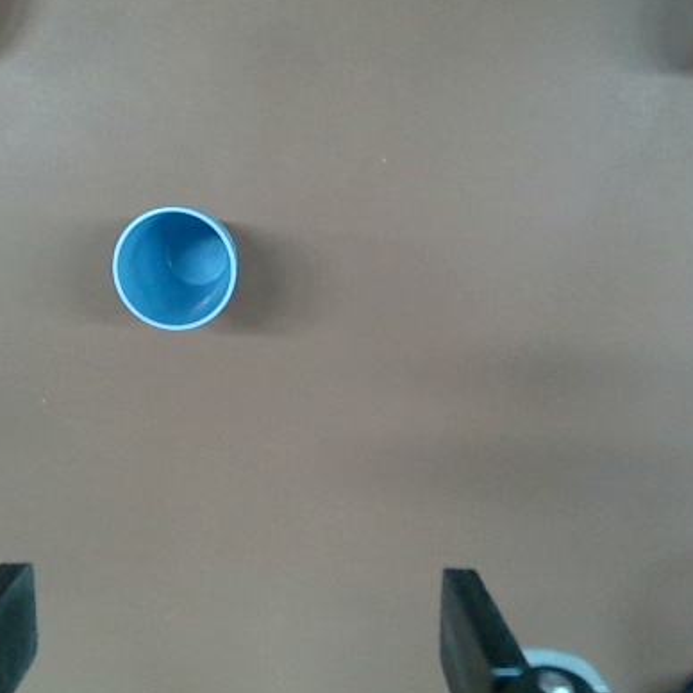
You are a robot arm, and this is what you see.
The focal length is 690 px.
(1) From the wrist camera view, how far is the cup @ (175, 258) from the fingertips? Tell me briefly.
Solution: The cup @ (175, 258) is located 404mm from the end effector's fingertips.
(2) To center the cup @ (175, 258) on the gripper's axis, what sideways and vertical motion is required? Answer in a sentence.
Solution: It's 75mm to the left and 74mm up in the gripper's frame.
